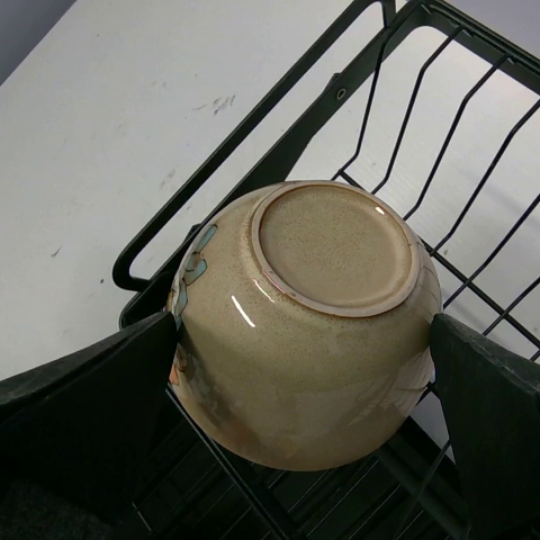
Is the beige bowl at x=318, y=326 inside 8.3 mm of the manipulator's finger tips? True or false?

False.

